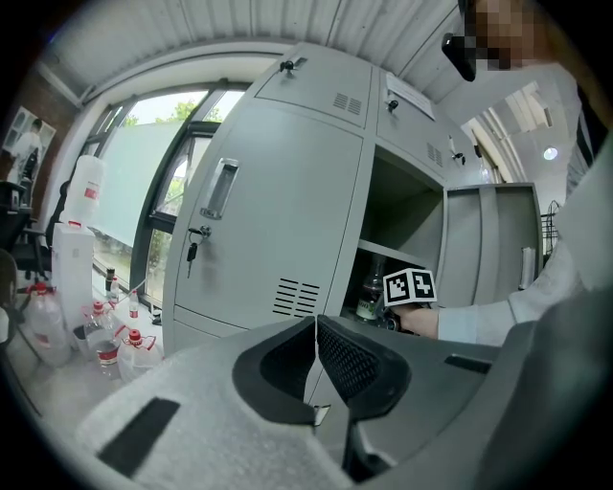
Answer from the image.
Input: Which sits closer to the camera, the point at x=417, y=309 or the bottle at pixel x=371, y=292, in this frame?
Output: The point at x=417, y=309.
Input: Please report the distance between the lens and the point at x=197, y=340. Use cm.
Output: Approx. 19.0cm.
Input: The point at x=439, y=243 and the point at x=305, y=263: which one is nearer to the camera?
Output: The point at x=305, y=263.
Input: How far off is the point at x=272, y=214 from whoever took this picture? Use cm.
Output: Approx. 22.2cm.
